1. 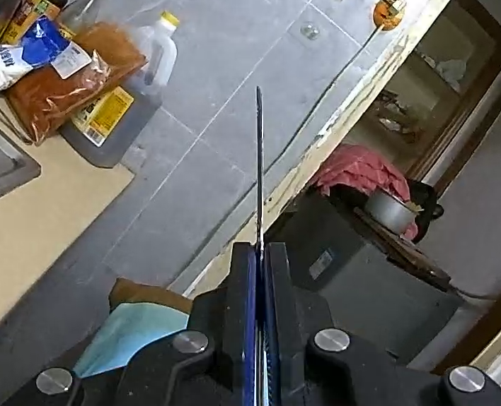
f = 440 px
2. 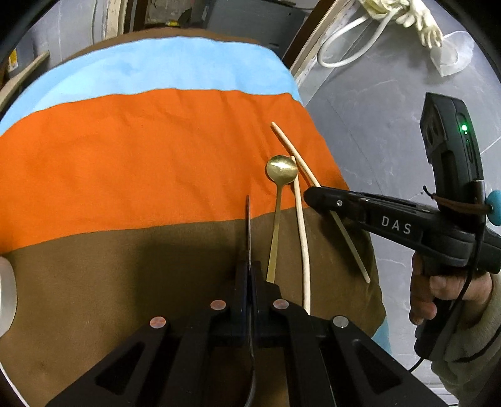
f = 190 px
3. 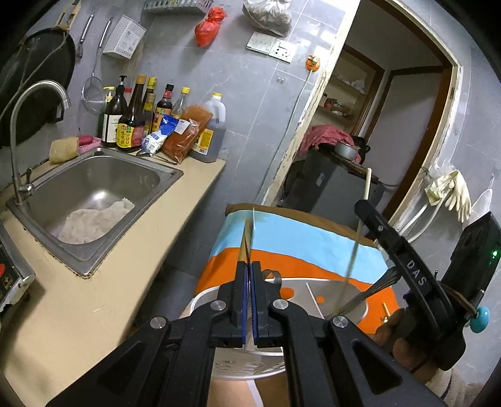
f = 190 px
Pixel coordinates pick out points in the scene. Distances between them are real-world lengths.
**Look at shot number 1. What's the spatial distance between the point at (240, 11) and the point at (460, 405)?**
It's about 70 cm.

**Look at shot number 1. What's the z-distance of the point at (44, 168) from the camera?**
It's 51 cm away.

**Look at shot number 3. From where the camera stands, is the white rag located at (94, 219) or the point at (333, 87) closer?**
The white rag located at (94, 219) is closer to the camera.

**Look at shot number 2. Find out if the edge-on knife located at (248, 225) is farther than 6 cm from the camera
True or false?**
true

